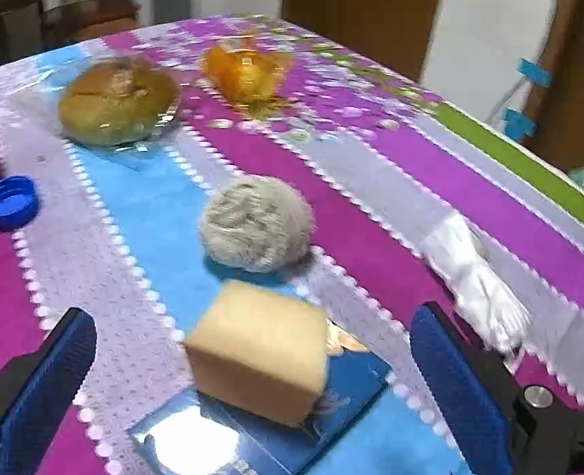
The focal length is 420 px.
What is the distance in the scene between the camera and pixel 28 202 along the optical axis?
22.1cm

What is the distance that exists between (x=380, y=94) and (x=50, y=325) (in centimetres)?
35.7

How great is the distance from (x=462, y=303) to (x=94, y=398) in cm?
18.5

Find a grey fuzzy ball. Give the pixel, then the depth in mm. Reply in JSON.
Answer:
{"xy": [255, 223], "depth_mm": 200}

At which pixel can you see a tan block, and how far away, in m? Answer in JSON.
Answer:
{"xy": [257, 364], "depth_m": 0.129}

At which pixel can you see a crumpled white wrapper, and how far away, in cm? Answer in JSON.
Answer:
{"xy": [475, 278], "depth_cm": 20.9}

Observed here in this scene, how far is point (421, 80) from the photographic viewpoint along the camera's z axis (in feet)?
5.219

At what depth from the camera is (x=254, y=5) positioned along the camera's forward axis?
216.1 cm

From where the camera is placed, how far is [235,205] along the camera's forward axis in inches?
7.88

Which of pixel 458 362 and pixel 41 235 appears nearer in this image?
pixel 458 362

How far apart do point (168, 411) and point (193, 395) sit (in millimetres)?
12

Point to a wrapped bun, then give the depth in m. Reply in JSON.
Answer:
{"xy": [117, 99], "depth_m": 0.278}

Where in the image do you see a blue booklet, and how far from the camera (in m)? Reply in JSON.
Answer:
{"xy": [250, 447], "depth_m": 0.144}

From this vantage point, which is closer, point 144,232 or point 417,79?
point 144,232

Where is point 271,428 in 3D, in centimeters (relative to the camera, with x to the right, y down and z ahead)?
(-0.7, 7.4, 15.0)

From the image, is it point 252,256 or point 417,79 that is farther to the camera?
point 417,79

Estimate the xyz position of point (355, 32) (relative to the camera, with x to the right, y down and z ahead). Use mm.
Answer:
(349, -1063, 1997)

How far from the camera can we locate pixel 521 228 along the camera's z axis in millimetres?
275

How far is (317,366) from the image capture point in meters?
0.131

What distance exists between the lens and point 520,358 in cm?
19.7

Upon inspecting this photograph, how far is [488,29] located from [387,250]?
1.421m

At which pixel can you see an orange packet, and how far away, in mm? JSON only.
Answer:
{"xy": [246, 70], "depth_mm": 333}

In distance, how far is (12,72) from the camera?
14.63 inches
